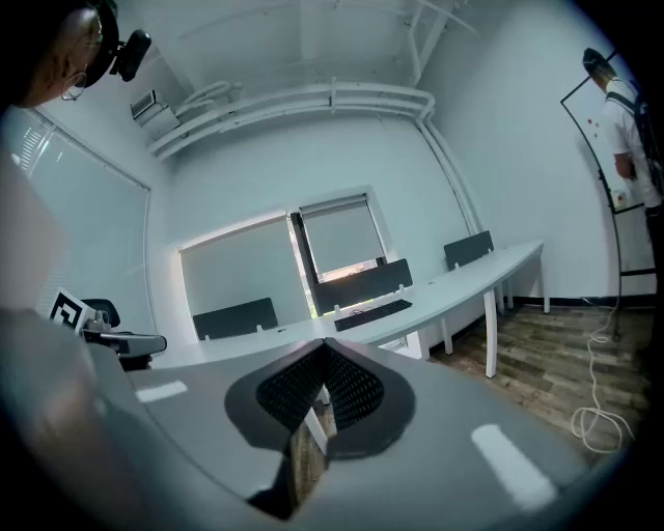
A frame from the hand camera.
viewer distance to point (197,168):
1274 millimeters
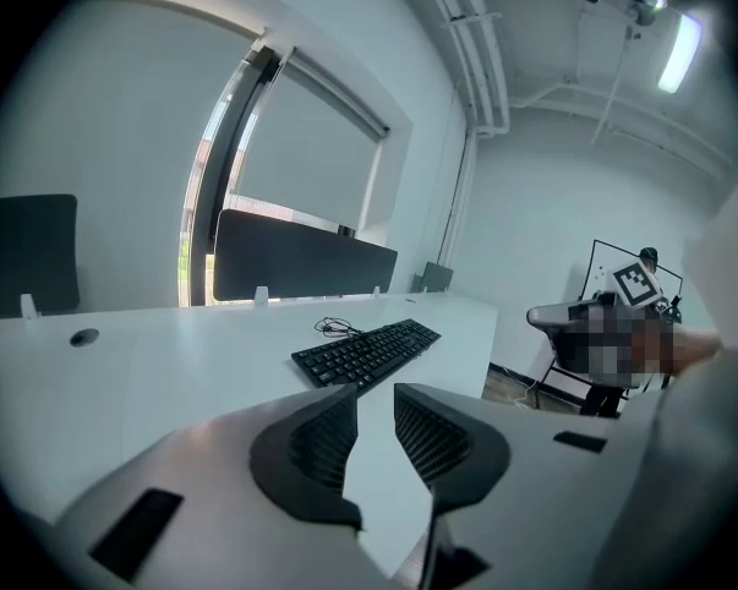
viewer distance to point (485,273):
1837 millimeters
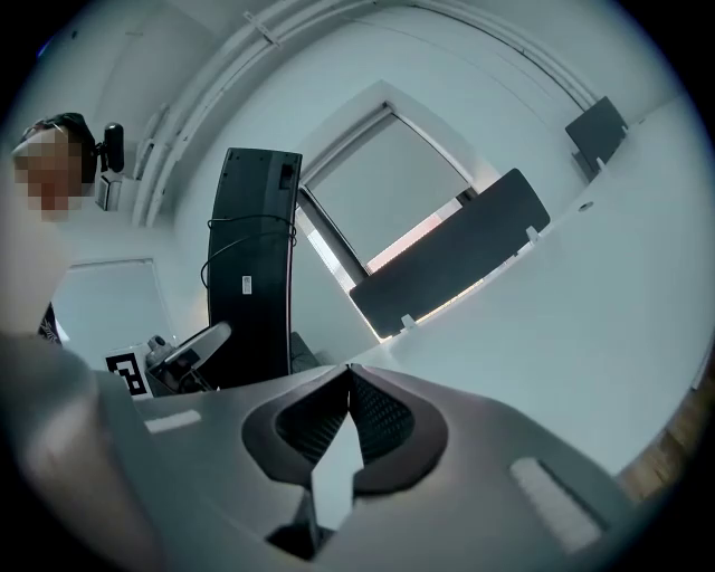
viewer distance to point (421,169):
731 millimeters
